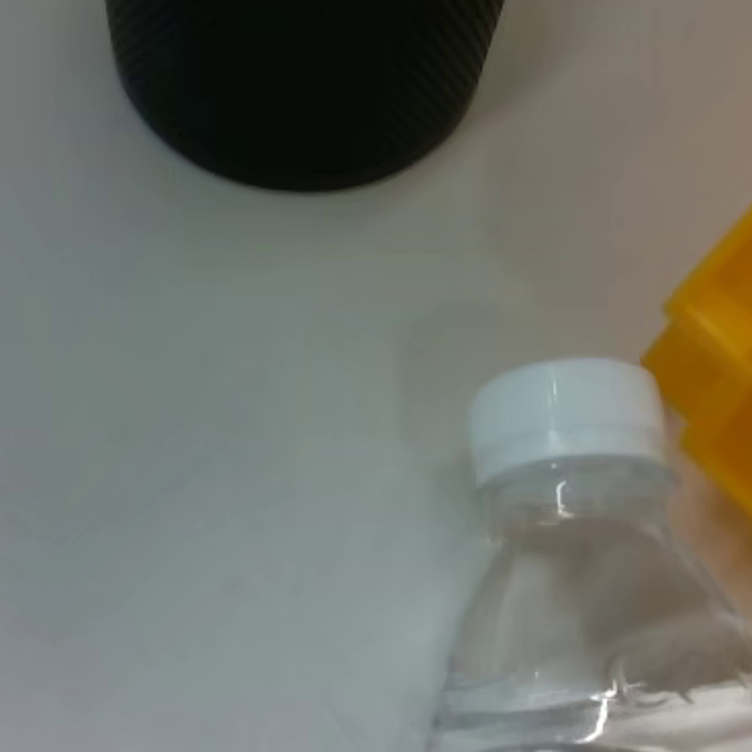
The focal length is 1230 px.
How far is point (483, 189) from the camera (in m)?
0.26
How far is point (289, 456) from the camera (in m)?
0.23
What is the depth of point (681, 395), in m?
0.20
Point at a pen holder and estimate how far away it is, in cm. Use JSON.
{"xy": [313, 45], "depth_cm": 21.0}
